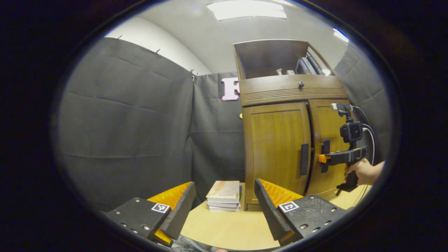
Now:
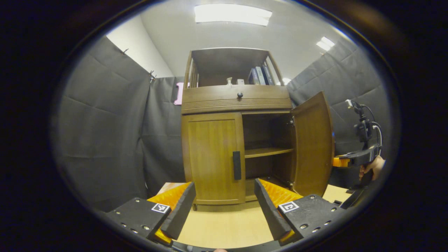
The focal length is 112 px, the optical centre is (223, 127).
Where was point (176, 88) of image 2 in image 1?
[221, 84]
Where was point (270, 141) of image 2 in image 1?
hidden
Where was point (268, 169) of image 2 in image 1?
hidden
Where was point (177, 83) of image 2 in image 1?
[222, 79]
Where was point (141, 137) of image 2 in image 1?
[190, 135]
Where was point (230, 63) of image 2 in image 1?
[270, 54]
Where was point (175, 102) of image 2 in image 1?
[223, 98]
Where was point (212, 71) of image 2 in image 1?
[254, 65]
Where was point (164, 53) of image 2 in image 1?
[200, 52]
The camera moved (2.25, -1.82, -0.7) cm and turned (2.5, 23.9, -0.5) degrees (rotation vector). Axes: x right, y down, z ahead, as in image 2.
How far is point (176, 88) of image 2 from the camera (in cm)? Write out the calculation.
In image 1: (221, 84)
Lens distortion: too large to triangulate
Depth ≈ 132.6 cm
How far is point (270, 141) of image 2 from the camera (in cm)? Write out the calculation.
In image 1: hidden, so can't triangulate
Depth ≈ 86.6 cm
